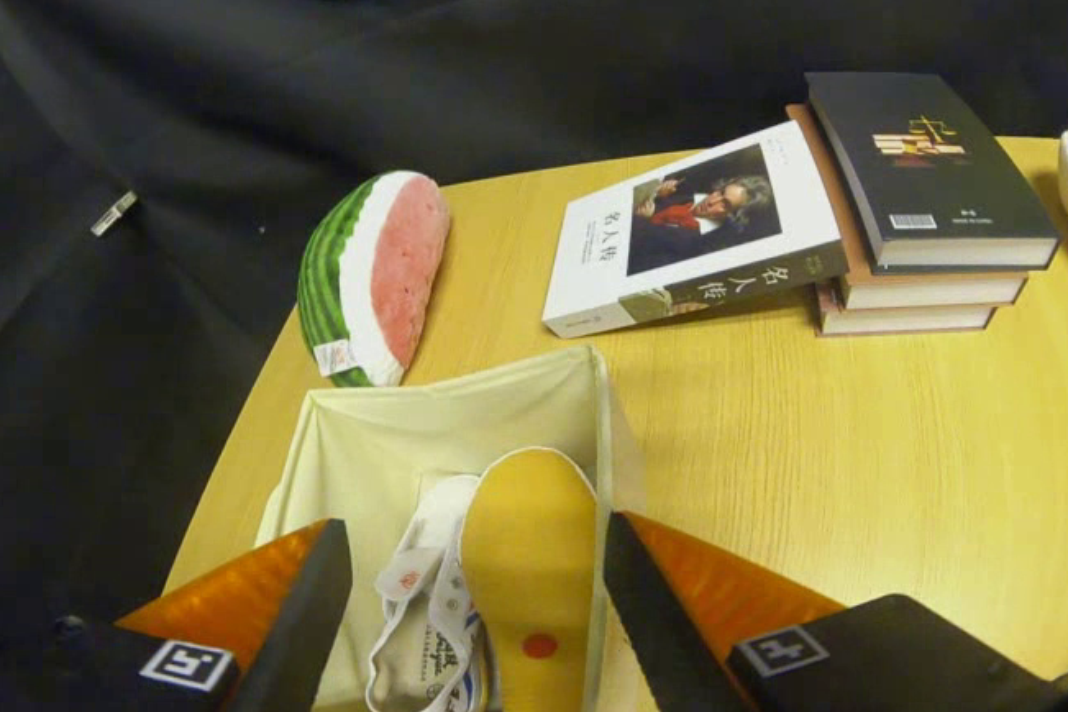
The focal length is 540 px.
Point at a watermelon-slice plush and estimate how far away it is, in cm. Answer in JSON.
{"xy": [371, 256], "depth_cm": 53.0}
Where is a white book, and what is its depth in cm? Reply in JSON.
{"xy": [714, 232], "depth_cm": 40.0}
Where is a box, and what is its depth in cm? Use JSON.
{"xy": [386, 440], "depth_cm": 35.0}
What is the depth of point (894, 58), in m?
0.46
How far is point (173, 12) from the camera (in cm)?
57.5
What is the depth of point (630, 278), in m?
0.44
